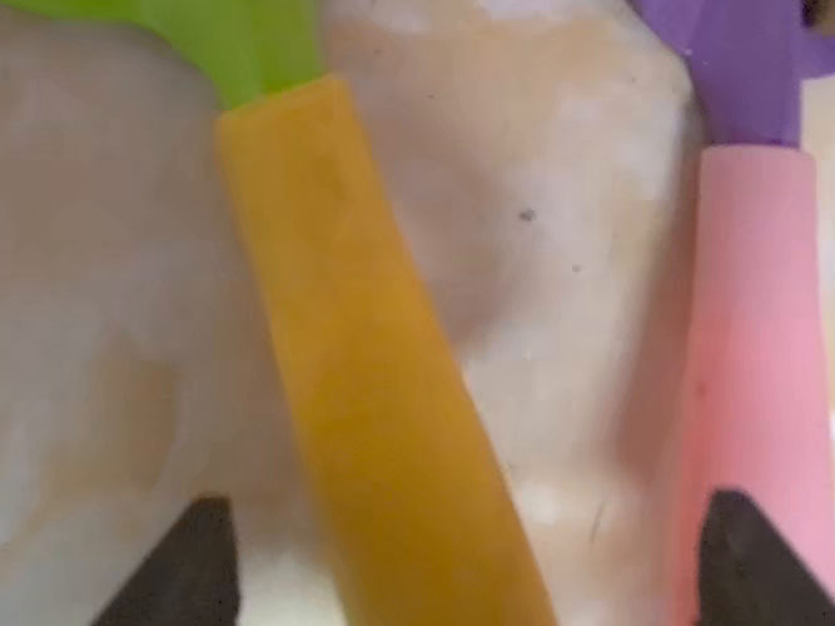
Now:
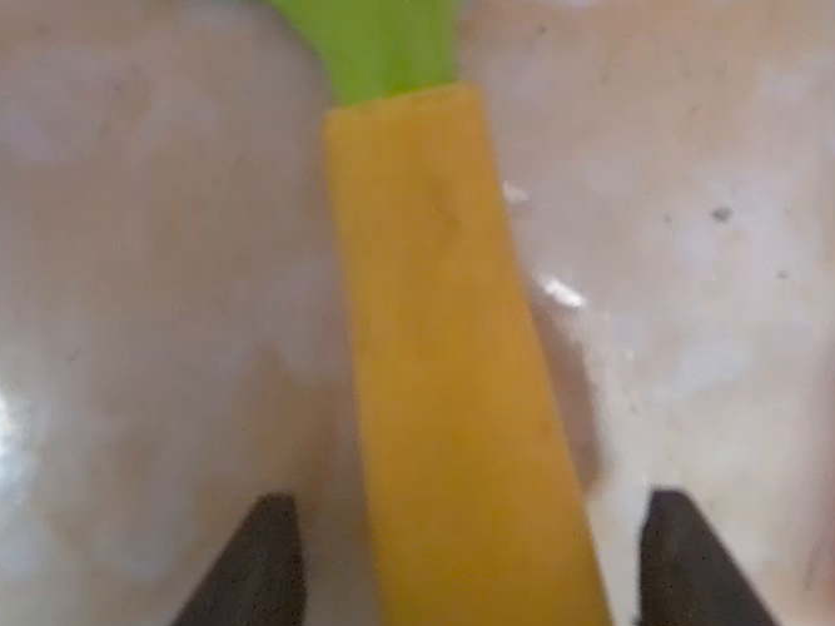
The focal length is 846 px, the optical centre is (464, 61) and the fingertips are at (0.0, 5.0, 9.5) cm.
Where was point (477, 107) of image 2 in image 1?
[348, 96]
